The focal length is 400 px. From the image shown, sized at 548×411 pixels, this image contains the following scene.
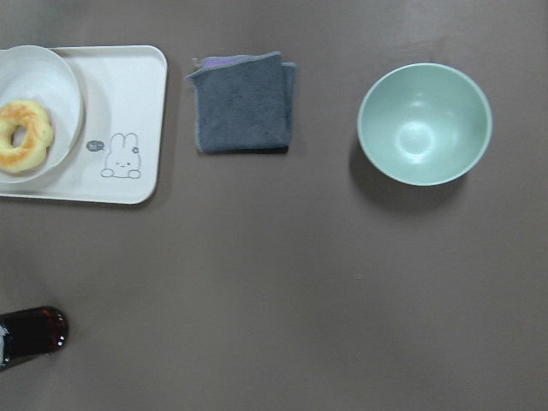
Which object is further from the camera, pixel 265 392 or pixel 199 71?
pixel 199 71

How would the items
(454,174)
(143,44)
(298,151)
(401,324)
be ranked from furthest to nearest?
(143,44) > (298,151) > (401,324) > (454,174)

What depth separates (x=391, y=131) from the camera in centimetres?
47.4

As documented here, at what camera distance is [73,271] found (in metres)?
0.544

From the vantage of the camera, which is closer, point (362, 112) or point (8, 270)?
point (362, 112)

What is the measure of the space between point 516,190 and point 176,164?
417 millimetres

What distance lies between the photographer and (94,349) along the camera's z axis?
52.4cm

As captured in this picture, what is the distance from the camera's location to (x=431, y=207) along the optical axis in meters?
0.464

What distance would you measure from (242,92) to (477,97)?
0.277 meters

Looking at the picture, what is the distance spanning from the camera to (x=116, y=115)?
557 millimetres

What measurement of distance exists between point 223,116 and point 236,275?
20.5 cm

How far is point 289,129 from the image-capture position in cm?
50.3

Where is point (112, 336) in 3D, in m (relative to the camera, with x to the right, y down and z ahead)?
(-0.214, 0.175, 0.522)

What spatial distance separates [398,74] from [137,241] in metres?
0.389

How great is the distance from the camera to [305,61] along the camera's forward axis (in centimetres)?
51.5

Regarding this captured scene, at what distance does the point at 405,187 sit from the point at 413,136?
6.1cm

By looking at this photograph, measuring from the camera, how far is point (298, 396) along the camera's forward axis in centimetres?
46.7

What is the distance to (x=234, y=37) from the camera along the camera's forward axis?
538mm

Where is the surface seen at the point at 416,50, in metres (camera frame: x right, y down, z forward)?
(0.175, -0.191, 0.490)

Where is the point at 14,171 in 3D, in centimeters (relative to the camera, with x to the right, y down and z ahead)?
(-36.7, -4.6, 55.5)

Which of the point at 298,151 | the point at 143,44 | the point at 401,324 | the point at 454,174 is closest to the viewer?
the point at 454,174

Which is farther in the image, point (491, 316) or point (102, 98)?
point (102, 98)

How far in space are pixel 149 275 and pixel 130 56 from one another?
309mm
